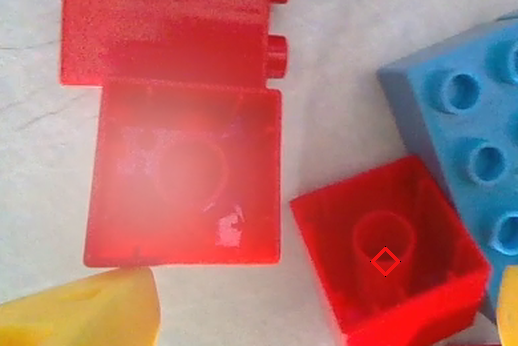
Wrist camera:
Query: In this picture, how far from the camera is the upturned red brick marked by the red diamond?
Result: Looking through the camera, the upturned red brick marked by the red diamond is about 11.0 centimeters away.
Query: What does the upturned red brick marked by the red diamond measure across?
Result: From the image, the width of the upturned red brick marked by the red diamond is estimated at 3.2 centimeters.
